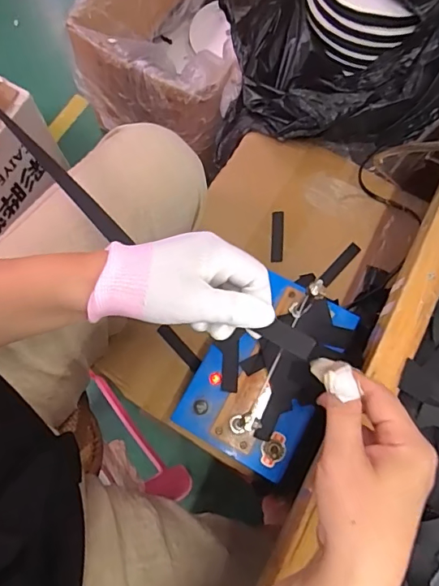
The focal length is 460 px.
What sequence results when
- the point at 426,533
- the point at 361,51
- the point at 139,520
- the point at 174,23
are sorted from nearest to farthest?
the point at 426,533 < the point at 139,520 < the point at 361,51 < the point at 174,23

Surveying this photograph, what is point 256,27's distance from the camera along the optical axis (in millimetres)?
679

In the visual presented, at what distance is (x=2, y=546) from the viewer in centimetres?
24.9

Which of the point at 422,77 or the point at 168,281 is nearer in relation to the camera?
the point at 168,281

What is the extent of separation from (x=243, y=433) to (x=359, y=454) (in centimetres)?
17.3

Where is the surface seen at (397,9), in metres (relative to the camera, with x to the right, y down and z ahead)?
(0.225, -0.360, 0.578)

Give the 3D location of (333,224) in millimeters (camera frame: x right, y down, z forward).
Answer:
(152, -93, 618)

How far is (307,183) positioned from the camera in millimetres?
632

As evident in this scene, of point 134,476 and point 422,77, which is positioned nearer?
point 422,77

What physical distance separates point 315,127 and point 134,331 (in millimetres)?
352

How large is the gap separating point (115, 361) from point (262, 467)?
0.233 metres

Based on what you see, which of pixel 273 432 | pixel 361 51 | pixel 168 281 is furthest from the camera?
pixel 361 51

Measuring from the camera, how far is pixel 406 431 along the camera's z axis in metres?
0.269

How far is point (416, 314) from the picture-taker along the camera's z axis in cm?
36.9

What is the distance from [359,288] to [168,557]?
374 millimetres

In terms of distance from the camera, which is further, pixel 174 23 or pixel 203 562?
pixel 174 23

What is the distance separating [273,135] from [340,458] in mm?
486

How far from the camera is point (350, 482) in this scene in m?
0.253

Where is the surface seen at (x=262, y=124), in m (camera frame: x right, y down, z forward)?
(0.061, -0.240, 0.649)

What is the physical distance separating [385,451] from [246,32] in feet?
2.148

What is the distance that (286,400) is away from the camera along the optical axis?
42.7cm

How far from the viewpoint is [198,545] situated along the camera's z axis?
462 mm

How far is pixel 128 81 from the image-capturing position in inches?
34.78
